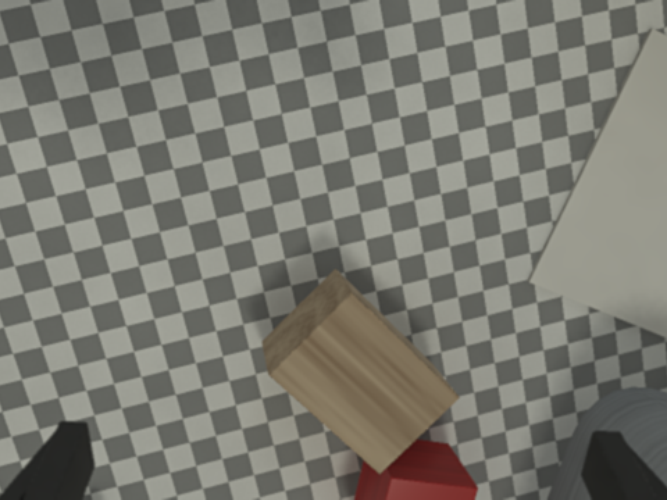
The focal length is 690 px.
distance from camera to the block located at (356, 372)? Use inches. 9.2 inches.
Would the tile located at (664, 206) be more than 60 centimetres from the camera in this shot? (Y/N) N.
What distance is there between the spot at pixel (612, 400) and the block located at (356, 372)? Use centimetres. 11.9 centimetres.
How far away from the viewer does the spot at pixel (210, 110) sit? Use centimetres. 23.7 centimetres.
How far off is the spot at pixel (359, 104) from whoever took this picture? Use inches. 9.6 inches.
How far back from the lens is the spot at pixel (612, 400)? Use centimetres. 28.5 centimetres.
